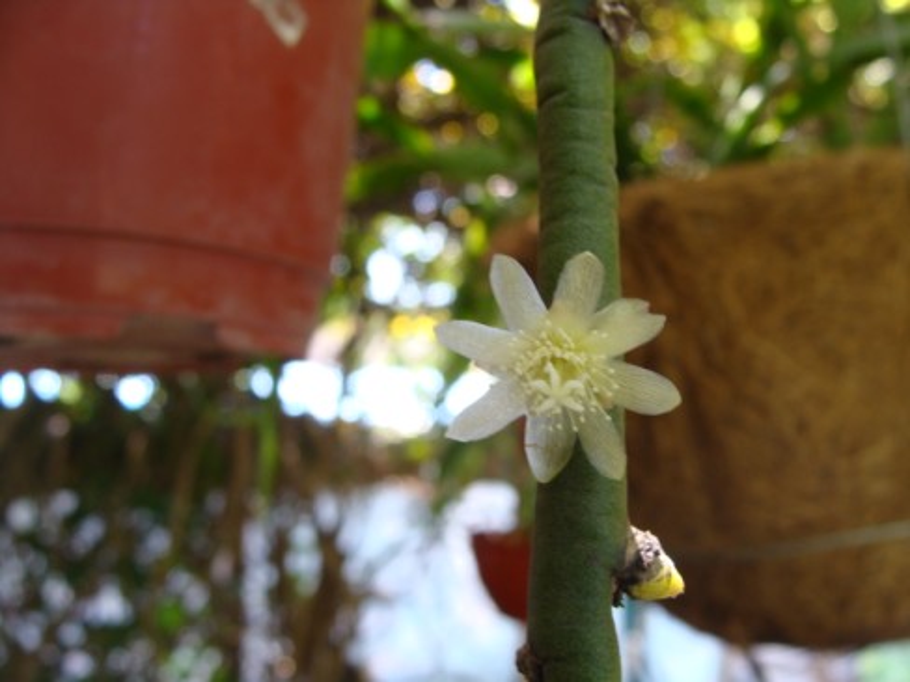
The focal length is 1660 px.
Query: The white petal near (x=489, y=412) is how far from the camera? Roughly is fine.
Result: Approximately 14 centimeters.
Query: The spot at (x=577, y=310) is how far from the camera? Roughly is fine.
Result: Approximately 14 centimeters.
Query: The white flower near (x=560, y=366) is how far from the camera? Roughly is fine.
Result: Approximately 14 centimeters.
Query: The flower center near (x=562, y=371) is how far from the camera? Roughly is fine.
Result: Approximately 14 centimeters.
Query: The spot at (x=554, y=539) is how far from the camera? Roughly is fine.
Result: Approximately 13 centimeters.
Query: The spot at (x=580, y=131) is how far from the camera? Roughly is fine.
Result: Approximately 14 centimeters.
